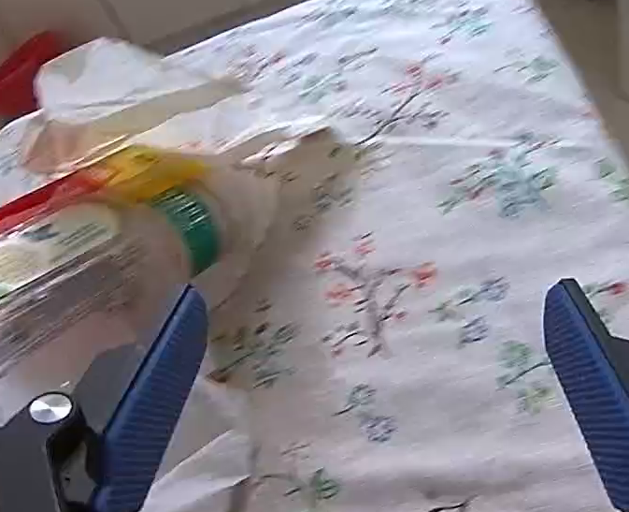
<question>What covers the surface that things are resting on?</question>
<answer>It is covered by a white cloth with a floral pattern.</answer>
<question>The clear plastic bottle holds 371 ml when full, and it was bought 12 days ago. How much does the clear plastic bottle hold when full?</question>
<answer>The bottle holds 371 ml when full.</answer>
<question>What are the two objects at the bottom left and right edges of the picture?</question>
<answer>They are the blue, ridged fingers of a gripper.</answer>
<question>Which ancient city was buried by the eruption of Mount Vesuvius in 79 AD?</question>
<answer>Pompeii was buried by the eruption of Mount Vesuvius in 79 AD.</answer>
<question>camera to the spot at (123, 88) distance pls
Give it in inches. Roughly is fine. Tell me briefly.</question>
<answer>Close to 8 in.</answer>
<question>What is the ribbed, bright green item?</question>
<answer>A bottle cap</answer>
